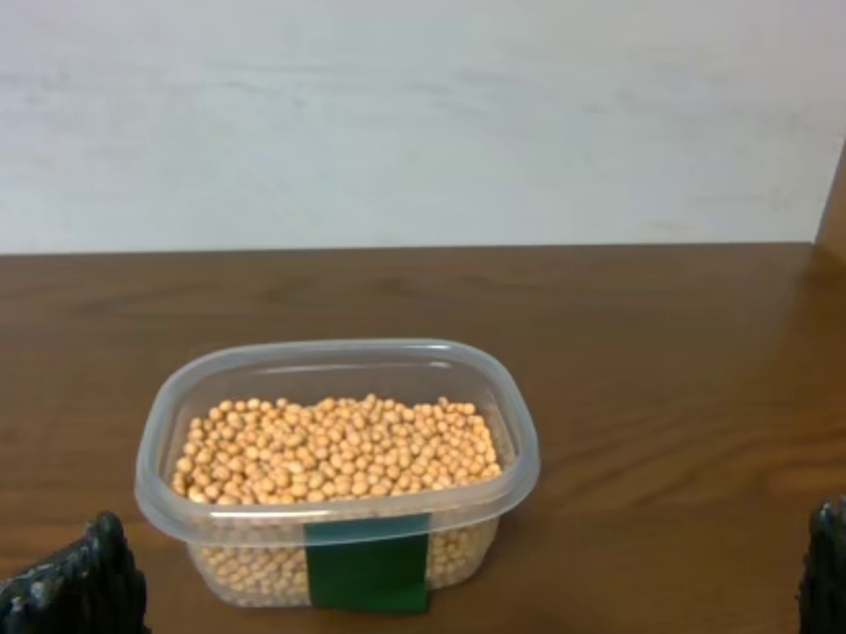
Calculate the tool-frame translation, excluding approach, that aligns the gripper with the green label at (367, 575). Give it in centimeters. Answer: The gripper should go 3.7 cm left and 11.8 cm down.
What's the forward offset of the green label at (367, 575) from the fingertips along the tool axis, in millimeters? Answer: 129 mm ahead.
